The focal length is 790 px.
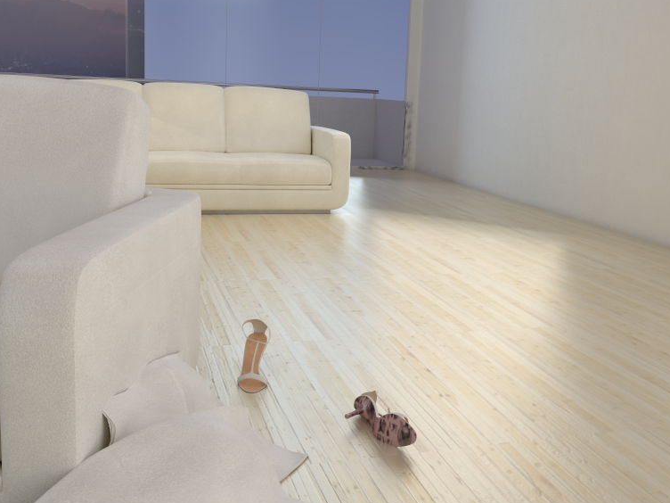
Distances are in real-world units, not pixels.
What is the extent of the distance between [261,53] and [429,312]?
5.77m

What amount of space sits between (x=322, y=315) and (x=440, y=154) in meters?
5.41

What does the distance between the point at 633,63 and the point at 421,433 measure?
3863 mm

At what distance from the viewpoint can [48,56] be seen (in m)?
13.3

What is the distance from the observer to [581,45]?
563 centimetres

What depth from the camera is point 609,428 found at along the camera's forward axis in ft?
6.89

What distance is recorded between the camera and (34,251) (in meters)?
1.36

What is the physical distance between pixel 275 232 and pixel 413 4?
4770mm

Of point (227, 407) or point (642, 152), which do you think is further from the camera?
point (642, 152)

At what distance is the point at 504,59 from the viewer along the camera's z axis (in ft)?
22.3

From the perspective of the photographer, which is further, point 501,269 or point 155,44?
point 155,44

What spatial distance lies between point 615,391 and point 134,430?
4.93 feet

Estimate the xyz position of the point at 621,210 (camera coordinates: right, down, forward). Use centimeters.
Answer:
(193, -28, 522)

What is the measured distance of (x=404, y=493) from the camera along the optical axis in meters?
1.74

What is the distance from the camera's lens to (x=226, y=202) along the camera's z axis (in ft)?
17.5

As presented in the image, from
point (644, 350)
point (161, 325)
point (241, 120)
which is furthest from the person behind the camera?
point (241, 120)

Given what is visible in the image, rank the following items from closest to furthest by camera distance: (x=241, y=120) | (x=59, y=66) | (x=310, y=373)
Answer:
1. (x=310, y=373)
2. (x=241, y=120)
3. (x=59, y=66)

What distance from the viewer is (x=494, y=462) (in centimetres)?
189

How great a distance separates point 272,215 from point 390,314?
244cm

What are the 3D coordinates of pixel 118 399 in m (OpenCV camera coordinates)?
(-0.39, 0.27, 1.47)

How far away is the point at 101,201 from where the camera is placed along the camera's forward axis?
6.04 ft

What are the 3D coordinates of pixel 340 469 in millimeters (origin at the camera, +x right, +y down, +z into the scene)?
(14, 501, 1843)

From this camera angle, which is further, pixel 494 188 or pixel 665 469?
pixel 494 188
